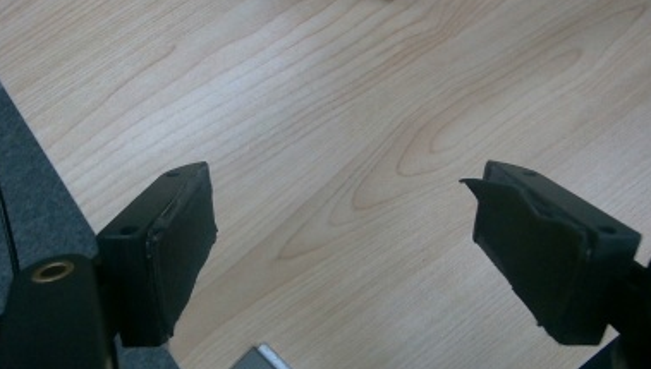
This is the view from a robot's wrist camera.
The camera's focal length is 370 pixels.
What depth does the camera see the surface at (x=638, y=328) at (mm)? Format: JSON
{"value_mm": 66}
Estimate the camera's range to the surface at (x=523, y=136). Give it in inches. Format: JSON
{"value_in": 8.1}
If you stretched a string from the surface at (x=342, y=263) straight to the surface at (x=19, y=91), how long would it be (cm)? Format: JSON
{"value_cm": 20.0}
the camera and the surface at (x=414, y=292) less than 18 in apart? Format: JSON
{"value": true}
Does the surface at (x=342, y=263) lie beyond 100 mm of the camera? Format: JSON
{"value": true}
